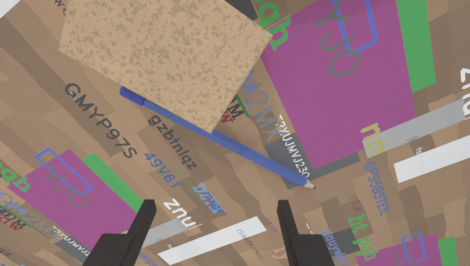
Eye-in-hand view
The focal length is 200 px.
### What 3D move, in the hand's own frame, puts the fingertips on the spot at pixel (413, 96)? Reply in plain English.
120 millimeters right, 64 millimeters up and 24 millimeters forward in the hand's frame.

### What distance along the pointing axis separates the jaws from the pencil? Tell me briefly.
The pencil is 17 millimeters ahead.

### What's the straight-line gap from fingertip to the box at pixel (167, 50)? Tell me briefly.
The gap is 95 millimeters.

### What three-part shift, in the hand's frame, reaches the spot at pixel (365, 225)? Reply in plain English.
123 millimeters right, 48 millimeters down and 21 millimeters forward in the gripper frame.

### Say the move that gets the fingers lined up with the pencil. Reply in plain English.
3 millimeters right and 37 millimeters up in the gripper's own frame.

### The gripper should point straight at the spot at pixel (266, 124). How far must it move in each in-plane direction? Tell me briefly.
Approximately 32 millimeters right and 45 millimeters up.

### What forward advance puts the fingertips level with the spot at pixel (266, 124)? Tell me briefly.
I'd say 25 millimeters.

